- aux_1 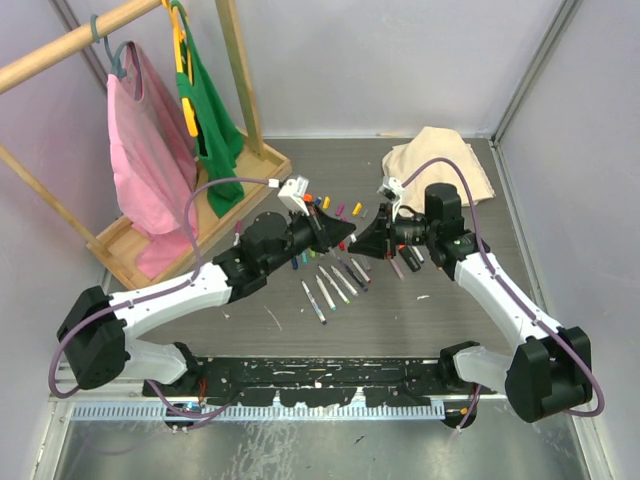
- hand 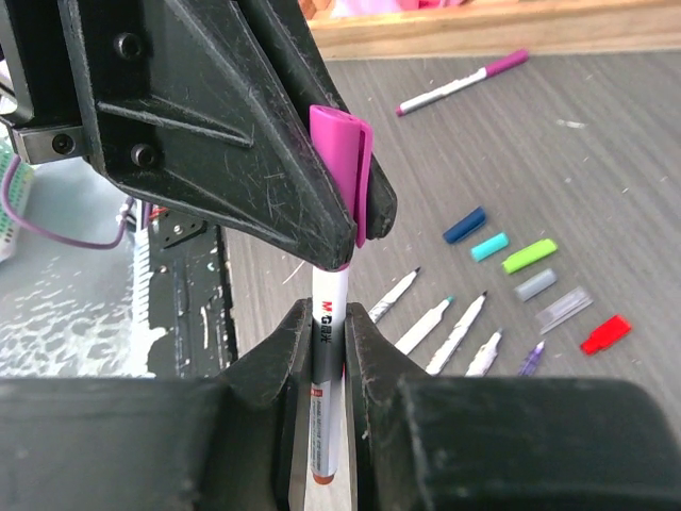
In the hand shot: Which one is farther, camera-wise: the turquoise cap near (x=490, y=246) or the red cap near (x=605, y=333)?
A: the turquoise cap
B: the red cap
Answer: A
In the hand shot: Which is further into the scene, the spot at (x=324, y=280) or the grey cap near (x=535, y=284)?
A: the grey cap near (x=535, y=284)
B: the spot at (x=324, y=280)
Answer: A
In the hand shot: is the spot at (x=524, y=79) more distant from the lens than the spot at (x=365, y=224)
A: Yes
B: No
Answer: A
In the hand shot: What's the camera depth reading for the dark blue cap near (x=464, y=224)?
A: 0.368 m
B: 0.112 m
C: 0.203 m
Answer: A
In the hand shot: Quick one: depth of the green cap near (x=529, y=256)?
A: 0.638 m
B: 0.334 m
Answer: B
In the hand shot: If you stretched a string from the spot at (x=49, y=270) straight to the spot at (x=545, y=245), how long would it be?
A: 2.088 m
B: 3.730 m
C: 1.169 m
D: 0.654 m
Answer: D
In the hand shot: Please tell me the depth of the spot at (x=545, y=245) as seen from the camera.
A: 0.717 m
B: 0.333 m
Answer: B
